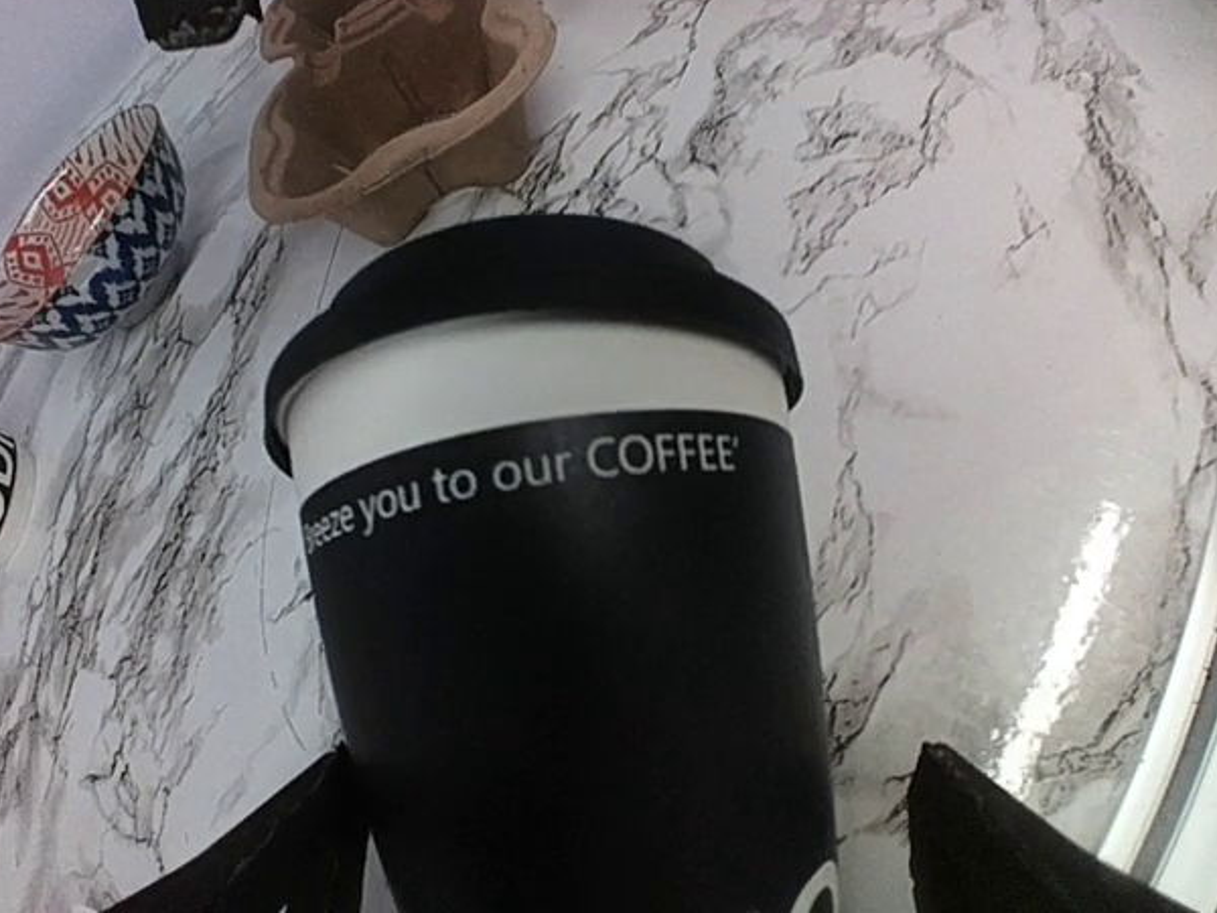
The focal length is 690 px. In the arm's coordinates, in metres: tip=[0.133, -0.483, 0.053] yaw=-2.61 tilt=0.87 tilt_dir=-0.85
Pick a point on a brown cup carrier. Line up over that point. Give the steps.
Brown cup carrier: at (398, 110)
Going straight down, the gripper lands at: (636, 796)
Offset right in the picture ≈ -0.093 m
Offset up in the picture ≈ 0.214 m
Picture right, in the arm's axes = (cos(yaw), sin(yaw)) = (cos(-2.61), sin(-2.61)) = (-0.862, -0.507)
Picture up, in the arm's axes = (-sin(yaw), cos(yaw)) = (0.507, -0.862)
Move = offset right * picture right + offset up * picture up = -0.093 * (-0.862, -0.507) + 0.214 * (0.507, -0.862) = (0.189, -0.137) m
New position = tip + move = (0.133, -0.483) + (0.189, -0.137) = (0.322, -0.620) m
Length of the move = sqrt(0.189^2 + (-0.137)^2) = 0.233 m
Lined up before the move (within 0.02 m)? 0.233 >= 0.02, so no
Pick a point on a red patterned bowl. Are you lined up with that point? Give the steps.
Red patterned bowl: at (86, 252)
Going straight down, the gripper lands at: (636, 796)
Offset right in the picture ≈ -0.190 m
Offset up in the picture ≈ 0.146 m
Picture right, in the arm's axes = (cos(yaw), sin(yaw)) = (cos(-2.61), sin(-2.61)) = (-0.862, -0.507)
Picture up, in the arm's axes = (-sin(yaw), cos(yaw)) = (0.507, -0.862)
Move = offset right * picture right + offset up * picture up = -0.190 * (-0.862, -0.507) + 0.146 * (0.507, -0.862) = (0.238, -0.030) m
New position = tip + move = (0.133, -0.483) + (0.238, -0.030) = (0.371, -0.513) m
Length of the move = sqrt(0.238^2 + (-0.030)^2) = 0.240 m
Lined up (within 0.02 m)? 0.240 >= 0.02, so no
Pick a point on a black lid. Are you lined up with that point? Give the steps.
Black lid: at (560, 264)
Going straight down, the gripper lands at: (636, 796)
Offset right in the picture ≈ 0.002 m
Offset up in the picture ≈ 0.062 m
Picture right, in the arm's axes = (cos(yaw), sin(yaw)) = (cos(-2.61), sin(-2.61)) = (-0.862, -0.507)
Picture up, in the arm's axes = (-sin(yaw), cos(yaw)) = (0.507, -0.862)
Move = offset right * picture right + offset up * picture up = 0.002 * (-0.862, -0.507) + 0.062 * (0.507, -0.862) = (0.030, -0.054) m
New position = tip + move = (0.133, -0.483) + (0.030, -0.054) = (0.163, -0.537) m
Length of the move = sqrt(0.030^2 + (-0.054)^2) = 0.062 m
Lined up (within 0.02 m)? 0.062 >= 0.02, so no
